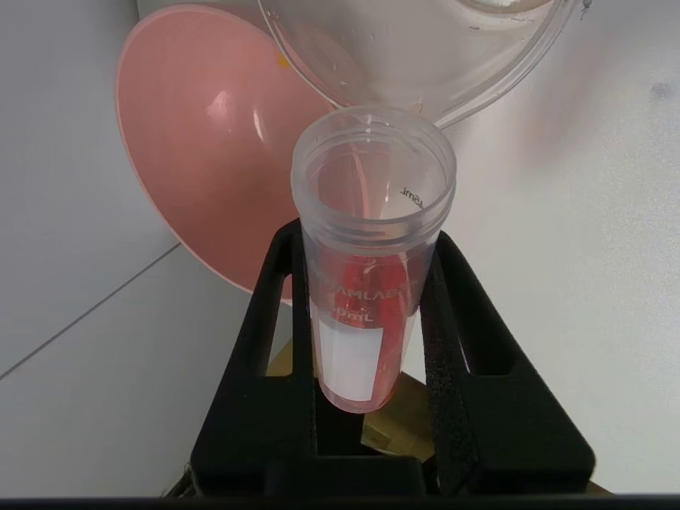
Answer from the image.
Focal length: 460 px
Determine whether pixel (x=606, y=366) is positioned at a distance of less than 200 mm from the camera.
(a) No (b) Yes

(a) No

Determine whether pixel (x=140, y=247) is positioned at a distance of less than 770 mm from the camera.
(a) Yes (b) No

(a) Yes

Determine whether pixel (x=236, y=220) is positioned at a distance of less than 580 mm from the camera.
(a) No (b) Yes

(b) Yes

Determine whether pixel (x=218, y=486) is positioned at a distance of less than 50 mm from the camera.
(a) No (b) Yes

(a) No

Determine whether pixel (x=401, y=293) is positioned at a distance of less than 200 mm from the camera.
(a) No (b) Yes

(b) Yes

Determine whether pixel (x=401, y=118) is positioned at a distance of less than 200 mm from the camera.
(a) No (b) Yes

(b) Yes

